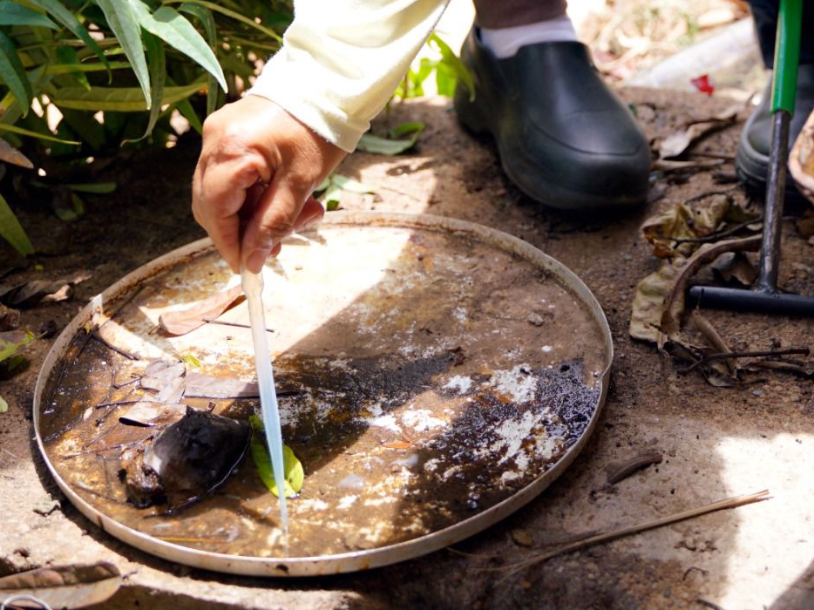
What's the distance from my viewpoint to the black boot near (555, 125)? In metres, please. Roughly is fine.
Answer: 1.42 m
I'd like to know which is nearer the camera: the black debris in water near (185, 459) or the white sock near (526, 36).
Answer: the black debris in water
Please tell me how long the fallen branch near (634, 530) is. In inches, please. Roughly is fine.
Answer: 8 in
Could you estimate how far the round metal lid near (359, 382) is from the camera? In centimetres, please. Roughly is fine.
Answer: 116 cm
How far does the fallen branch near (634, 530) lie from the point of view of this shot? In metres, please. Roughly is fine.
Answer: 1.02 m
